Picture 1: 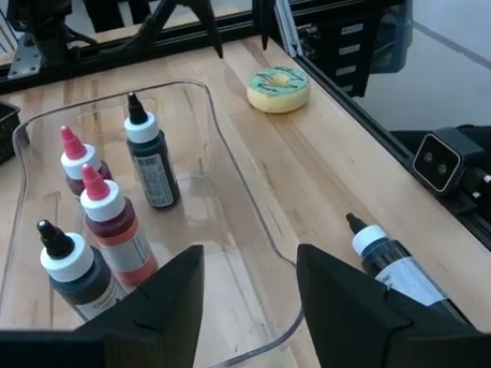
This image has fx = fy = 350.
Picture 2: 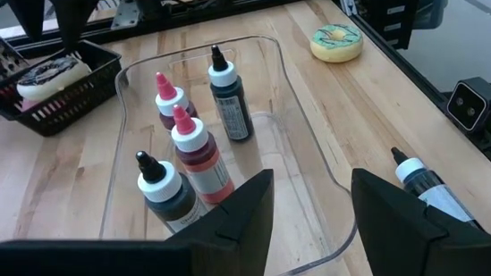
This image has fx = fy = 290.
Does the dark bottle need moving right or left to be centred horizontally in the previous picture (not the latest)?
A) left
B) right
A
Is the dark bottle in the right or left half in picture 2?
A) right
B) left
A
